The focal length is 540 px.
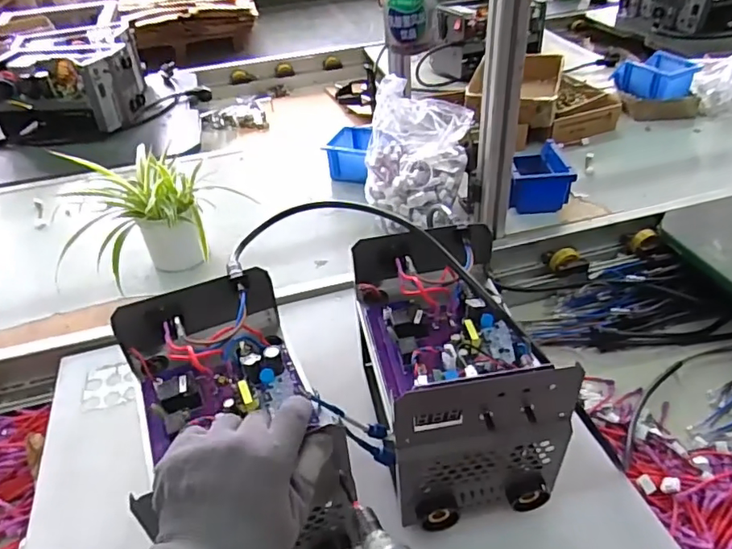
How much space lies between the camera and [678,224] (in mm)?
870

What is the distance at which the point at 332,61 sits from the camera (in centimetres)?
168.2

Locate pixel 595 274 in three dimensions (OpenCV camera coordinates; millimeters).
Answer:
(358, 1, 837)

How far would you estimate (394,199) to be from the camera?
0.802 meters

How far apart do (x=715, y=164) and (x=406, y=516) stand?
3.384ft

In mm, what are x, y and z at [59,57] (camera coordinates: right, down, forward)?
(-711, -504, 1257)

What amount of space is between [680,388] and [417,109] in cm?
53.7

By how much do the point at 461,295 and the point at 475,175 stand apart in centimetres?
35.2

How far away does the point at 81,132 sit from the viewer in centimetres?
131.3

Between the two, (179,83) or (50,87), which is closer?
(50,87)

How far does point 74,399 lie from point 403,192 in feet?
1.685

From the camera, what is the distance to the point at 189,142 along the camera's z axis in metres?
1.231

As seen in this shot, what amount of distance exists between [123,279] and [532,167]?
71.5 centimetres

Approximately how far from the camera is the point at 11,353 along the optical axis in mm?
743

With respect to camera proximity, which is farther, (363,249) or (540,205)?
(540,205)

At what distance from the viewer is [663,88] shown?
1.118m

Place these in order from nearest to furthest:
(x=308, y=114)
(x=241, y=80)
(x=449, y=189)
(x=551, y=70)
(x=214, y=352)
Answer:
(x=214, y=352) < (x=449, y=189) < (x=551, y=70) < (x=308, y=114) < (x=241, y=80)

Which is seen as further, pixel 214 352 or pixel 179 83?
pixel 179 83

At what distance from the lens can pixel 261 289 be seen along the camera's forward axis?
535mm

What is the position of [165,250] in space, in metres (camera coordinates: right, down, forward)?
(-0.300, -0.036, 0.810)

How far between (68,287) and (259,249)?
283mm

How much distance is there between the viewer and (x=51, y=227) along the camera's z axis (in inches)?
40.02

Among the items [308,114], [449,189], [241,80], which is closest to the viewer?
[449,189]
